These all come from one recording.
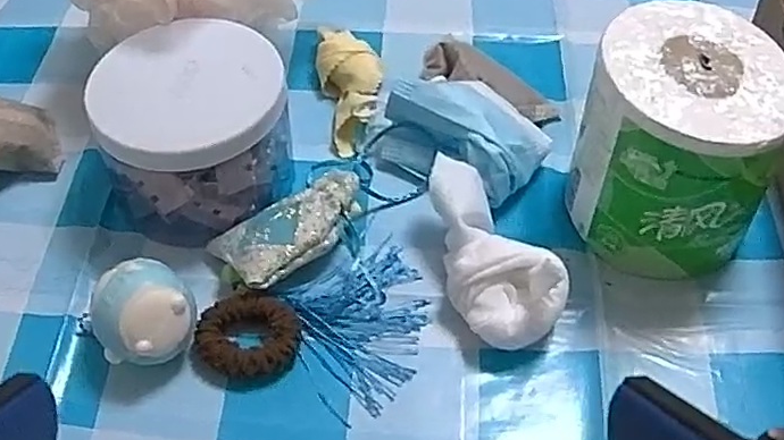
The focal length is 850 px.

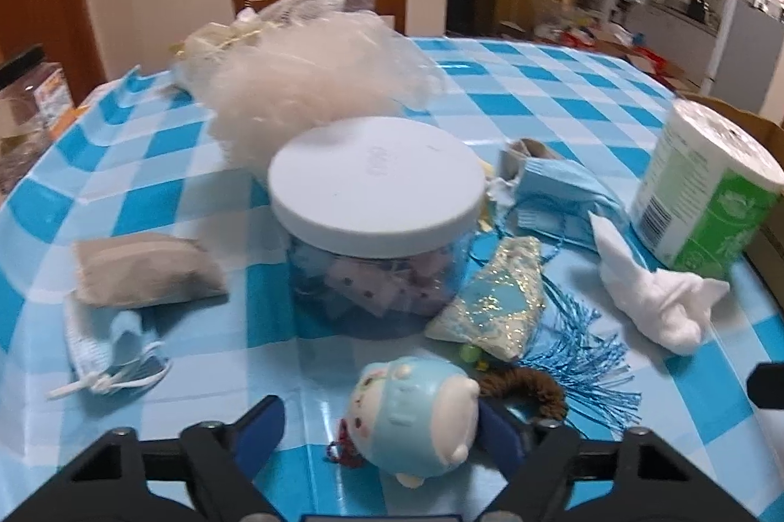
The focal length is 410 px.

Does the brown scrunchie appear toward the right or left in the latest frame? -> Right
